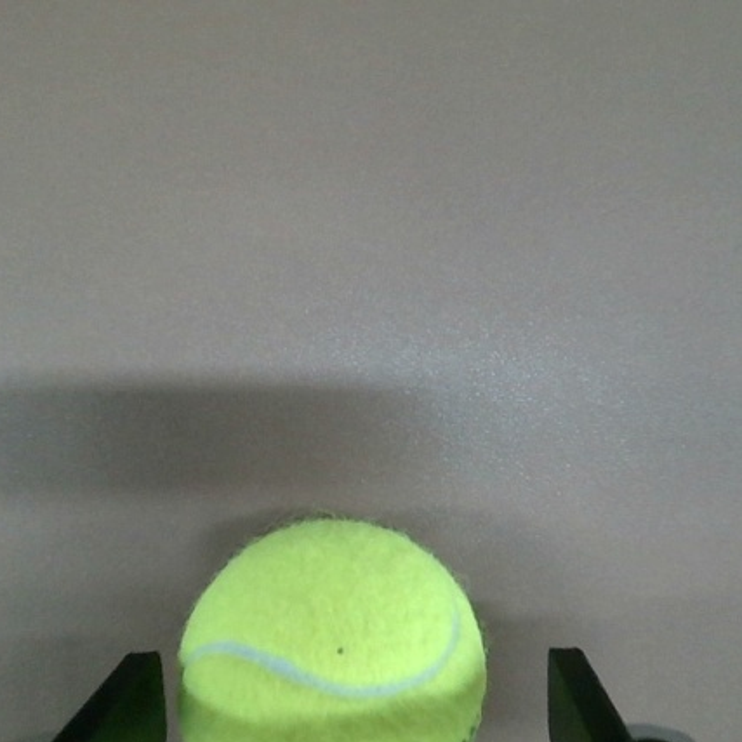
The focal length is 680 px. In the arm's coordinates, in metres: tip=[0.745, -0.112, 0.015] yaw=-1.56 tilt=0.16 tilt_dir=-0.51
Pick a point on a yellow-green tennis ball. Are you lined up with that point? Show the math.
Yellow-green tennis ball: at (332, 652)
Going straight down, the gripper lands at: (356, 664)
Offset right in the picture: about -0.005 m
Offset up in the picture: about 0.019 m
Picture right, in the arm's axes = (cos(yaw), sin(yaw)) = (cos(-1.56), sin(-1.56)) = (0.011, -1.000)
Picture up, in the arm's axes = (-sin(yaw), cos(yaw)) = (1.000, 0.011)
Move = offset right * picture right + offset up * picture up = -0.005 * (0.011, -1.000) + 0.019 * (1.000, 0.011) = (0.019, 0.005) m
Goal = tip + move = (0.745, -0.112) + (0.019, 0.005) = (0.764, -0.107) m
Distance to move = sqrt(0.019^2 + 0.005^2) = 0.01965 m
Lined up (within 0.02 m)? 0.01965 < 0.02, so yes
